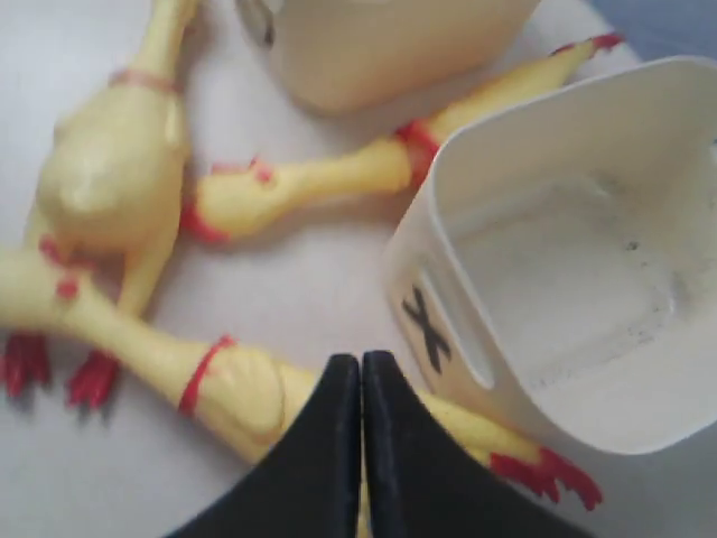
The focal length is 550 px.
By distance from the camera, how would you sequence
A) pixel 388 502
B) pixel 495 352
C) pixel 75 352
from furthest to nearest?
pixel 75 352
pixel 495 352
pixel 388 502

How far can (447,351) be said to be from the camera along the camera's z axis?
0.32m

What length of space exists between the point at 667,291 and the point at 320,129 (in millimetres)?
305

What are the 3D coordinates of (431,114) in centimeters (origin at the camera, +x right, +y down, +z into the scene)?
(6.4, -11.2, 47.1)

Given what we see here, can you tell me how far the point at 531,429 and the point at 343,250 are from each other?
0.18 meters

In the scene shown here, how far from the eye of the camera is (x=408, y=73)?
1.405ft

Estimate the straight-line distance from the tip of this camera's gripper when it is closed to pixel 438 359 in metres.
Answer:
0.23

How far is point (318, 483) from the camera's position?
0.07 meters

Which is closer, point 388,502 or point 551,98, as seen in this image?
point 388,502

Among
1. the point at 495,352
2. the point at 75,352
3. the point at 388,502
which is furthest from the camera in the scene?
the point at 75,352

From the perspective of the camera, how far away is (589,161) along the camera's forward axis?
0.42m

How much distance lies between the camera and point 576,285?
0.43 m

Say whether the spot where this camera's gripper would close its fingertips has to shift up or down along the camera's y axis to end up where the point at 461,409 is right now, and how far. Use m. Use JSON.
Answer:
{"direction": "down", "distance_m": 0.059}

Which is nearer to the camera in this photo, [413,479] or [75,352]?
[413,479]

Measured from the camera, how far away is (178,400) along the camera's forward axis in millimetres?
297

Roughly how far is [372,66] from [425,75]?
62 millimetres

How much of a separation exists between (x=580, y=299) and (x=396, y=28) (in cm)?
24.4

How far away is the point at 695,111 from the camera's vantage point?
35.8cm

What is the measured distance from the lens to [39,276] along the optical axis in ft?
0.97

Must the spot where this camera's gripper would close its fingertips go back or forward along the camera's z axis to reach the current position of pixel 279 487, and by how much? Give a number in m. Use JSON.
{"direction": "back", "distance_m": 0.050}

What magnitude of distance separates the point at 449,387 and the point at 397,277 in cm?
7.6

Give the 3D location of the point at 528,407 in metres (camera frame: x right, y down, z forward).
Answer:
(0.082, 0.077, 0.267)

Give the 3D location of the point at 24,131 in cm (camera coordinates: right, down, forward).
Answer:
(-24.0, -8.3, 40.2)

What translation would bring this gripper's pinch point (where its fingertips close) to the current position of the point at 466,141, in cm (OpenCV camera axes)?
(6.0, -9.3, 19.1)

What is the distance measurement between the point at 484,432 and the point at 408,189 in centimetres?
20.0

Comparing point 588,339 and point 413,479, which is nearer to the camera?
point 413,479

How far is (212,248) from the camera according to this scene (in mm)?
390
